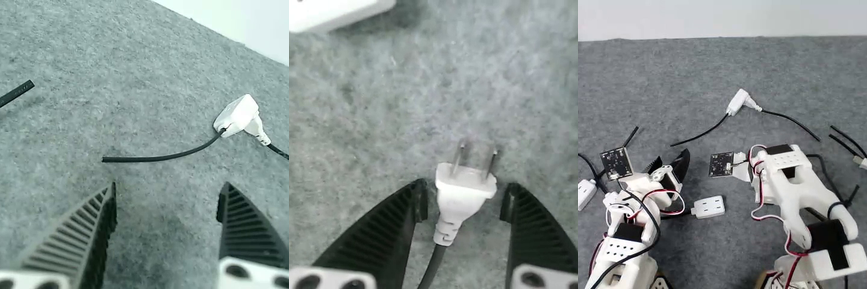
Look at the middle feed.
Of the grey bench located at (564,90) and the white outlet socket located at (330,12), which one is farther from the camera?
grey bench
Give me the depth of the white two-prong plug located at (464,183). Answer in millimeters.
107
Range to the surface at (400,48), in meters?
0.094
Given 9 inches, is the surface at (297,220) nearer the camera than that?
yes
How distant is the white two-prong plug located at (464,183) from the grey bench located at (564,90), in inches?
2.0
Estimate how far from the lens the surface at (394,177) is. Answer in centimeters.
11.7
